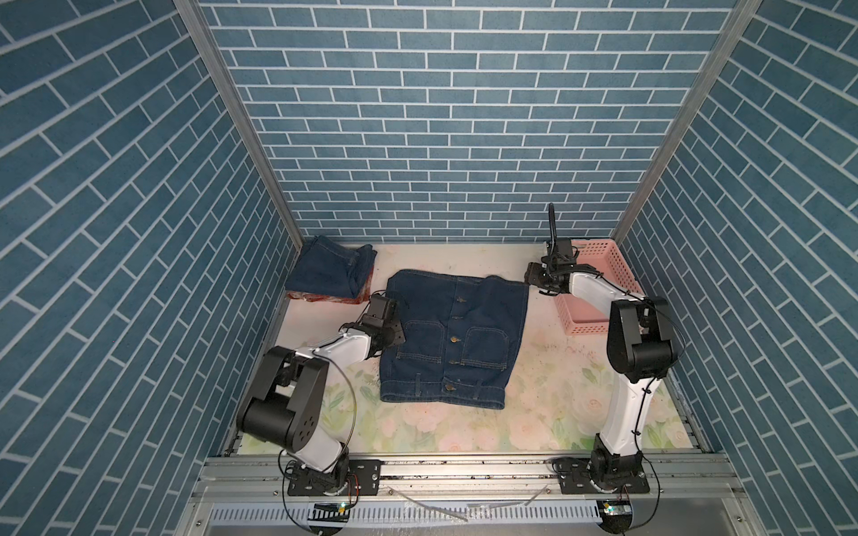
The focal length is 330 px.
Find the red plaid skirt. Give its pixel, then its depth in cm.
(356, 300), 105.1 cm
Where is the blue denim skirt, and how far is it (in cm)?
(324, 267), 106.0 cm
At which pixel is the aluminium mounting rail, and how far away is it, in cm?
(220, 480), 76.2 cm
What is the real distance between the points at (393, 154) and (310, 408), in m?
0.77
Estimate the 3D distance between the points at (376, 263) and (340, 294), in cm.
18.3
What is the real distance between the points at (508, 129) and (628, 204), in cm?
53.4
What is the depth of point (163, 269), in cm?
66.0
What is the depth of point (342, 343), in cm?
59.3
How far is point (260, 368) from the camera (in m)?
0.48
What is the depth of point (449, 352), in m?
0.95
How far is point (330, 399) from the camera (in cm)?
87.0
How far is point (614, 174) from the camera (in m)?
1.06
